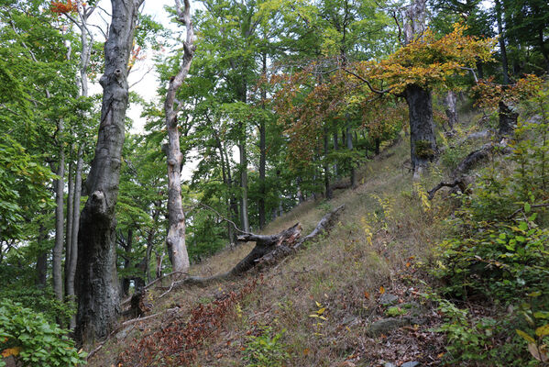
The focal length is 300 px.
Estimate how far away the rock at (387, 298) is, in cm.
381.2
